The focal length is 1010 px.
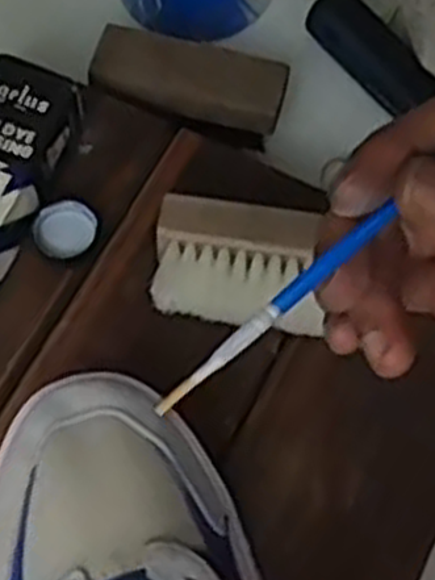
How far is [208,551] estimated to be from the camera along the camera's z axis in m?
0.34

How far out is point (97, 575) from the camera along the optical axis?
0.32 m

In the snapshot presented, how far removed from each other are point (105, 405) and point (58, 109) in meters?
0.14

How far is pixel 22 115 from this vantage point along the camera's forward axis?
1.436 ft

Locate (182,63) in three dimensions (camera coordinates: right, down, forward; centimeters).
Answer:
(-1.7, -11.1, 49.1)

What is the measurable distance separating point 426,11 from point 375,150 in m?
0.28

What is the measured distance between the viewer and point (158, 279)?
424 millimetres

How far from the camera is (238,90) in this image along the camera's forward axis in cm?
48.8

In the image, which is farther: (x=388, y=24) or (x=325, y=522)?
(x=388, y=24)

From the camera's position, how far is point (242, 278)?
1.398ft

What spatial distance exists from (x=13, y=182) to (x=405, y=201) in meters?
0.21

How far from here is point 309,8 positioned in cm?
55.5

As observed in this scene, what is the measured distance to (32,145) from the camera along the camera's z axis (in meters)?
0.43

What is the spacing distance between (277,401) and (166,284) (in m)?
0.07

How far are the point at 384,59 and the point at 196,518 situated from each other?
28.2cm

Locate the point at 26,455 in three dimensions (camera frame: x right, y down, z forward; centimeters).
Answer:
(-6.8, 5.9, 36.0)

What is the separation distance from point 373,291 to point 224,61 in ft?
0.77

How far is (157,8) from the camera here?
1.780 ft

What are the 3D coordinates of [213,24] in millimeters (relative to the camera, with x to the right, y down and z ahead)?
(-2, -146, 553)
